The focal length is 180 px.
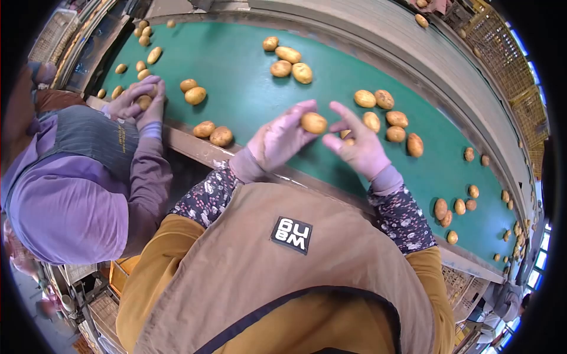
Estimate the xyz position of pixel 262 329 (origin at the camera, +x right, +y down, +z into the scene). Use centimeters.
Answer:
(-1.1, 11.0, 10.2)

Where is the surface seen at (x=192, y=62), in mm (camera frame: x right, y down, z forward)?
(-242, -341, 404)

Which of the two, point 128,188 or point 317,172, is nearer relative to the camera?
point 128,188

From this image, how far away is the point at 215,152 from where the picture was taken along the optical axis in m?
0.374

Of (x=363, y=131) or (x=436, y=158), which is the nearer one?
(x=363, y=131)

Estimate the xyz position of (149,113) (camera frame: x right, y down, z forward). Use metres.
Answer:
(-0.279, -0.149, 0.308)

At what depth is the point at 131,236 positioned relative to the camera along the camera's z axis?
0.203 metres

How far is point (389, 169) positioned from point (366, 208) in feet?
0.435

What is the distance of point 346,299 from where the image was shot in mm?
131

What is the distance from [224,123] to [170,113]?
0.603ft

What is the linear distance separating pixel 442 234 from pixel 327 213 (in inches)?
19.25

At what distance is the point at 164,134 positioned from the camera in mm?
387

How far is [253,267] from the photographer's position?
0.469ft

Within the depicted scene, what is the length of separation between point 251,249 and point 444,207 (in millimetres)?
520

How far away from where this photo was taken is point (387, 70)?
36.6cm

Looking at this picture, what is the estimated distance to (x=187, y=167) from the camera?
0.492 metres

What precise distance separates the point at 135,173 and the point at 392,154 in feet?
1.888

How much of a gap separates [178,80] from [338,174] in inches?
20.00

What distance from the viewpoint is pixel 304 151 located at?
397 millimetres

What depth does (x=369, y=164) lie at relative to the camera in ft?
0.854
